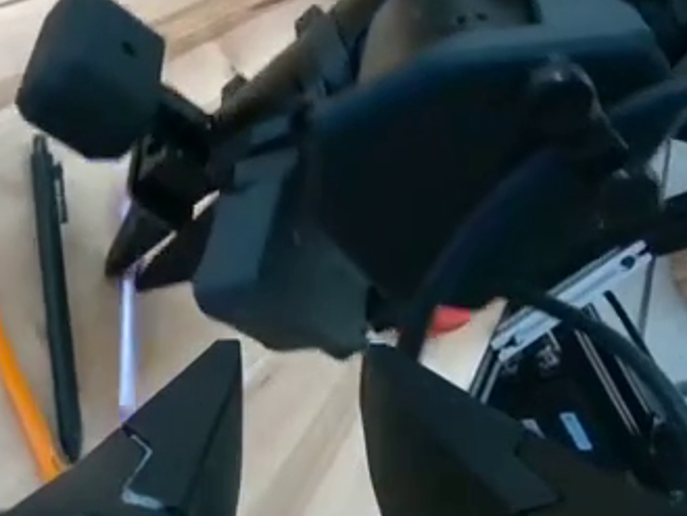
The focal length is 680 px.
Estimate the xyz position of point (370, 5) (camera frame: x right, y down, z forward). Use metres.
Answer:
(0.007, -0.068, 0.184)

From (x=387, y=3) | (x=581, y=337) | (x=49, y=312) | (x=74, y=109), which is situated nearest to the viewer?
(x=387, y=3)

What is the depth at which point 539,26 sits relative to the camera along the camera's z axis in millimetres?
147

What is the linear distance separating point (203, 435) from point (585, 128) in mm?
110

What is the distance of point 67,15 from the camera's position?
224mm

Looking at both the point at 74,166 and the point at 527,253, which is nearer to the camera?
the point at 527,253

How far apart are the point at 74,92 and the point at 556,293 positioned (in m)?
0.479

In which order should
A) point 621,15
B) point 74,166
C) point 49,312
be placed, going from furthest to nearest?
1. point 74,166
2. point 49,312
3. point 621,15

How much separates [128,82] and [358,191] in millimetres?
115

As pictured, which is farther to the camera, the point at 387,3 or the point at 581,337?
the point at 581,337

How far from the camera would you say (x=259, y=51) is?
1.519ft

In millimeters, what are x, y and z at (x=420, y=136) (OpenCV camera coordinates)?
(16, -27, 152)

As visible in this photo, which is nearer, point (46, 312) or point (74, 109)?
point (74, 109)

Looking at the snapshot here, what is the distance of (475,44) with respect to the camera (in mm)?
143

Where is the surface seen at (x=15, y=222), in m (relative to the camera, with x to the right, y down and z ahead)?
(-0.143, -0.016, 0.278)

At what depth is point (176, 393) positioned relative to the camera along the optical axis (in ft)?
0.271

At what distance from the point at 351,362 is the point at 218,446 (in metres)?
0.368

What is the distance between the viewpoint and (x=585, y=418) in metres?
0.742

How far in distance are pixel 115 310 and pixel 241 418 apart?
0.758ft

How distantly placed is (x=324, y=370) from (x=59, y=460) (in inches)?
7.33

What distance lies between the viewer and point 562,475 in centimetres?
6.8

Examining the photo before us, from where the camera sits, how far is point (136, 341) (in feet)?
1.007

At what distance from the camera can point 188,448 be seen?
0.069 meters
